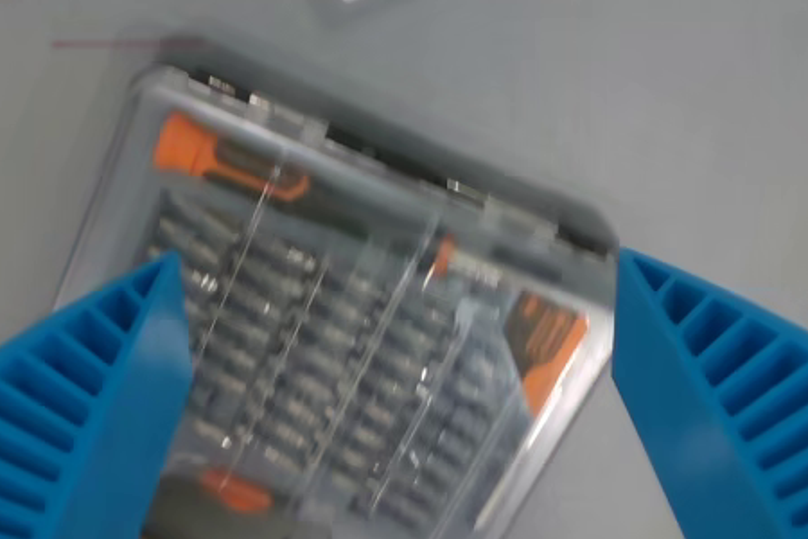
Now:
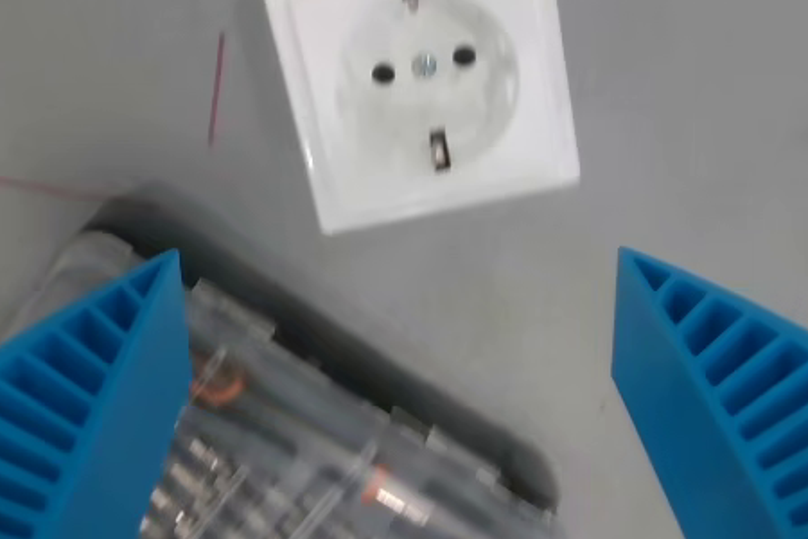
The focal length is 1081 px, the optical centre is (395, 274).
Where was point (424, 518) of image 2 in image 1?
[495, 280]
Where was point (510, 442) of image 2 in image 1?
[564, 204]
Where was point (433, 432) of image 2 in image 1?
[489, 199]
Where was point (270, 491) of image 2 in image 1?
[353, 280]
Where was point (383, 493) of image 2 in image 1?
[453, 264]
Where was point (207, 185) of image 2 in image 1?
[242, 10]
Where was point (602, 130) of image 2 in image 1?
out of view
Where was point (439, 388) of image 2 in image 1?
[487, 164]
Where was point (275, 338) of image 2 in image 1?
[329, 136]
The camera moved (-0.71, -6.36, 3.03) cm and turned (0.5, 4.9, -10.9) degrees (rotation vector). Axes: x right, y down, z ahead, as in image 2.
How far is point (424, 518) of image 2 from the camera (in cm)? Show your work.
In image 1: (495, 280)
Lens distortion: small
Corrected for the turn = (495, 280) rotated by (-0.5, -4.9, 10.9) degrees = (399, 299)
Shift in y = 299 - 518 = -219 px
Pixels from centre = 299 - 274 = 25 px
Depth = (focal length * move down - pixels from centre * move ahead) / shift = (1081 * (-6.36) - 25 * 3.03) / (-219) = (-6875.16 - 75.75) / (-219) = -6950.91 / (-219) = 31.7 cm
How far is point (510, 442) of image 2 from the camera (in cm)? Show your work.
In image 1: (564, 204)
Lens distortion: small
Corrected for the turn = (564, 204) rotated by (-0.5, -4.9, 10.9) degrees = (480, 238)
Shift in y = 238 - 442 = -204 px
Pixels from centre = 238 - 274 = -36 px
Depth = (focal length * move down - pixels from centre * move ahead) / shift = (1081 * (-6.36) - (-36) * 3.03) / (-204) = (-6875.16 - (-109.08)) / (-204) = -6766.08 / (-204) = 33.2 cm
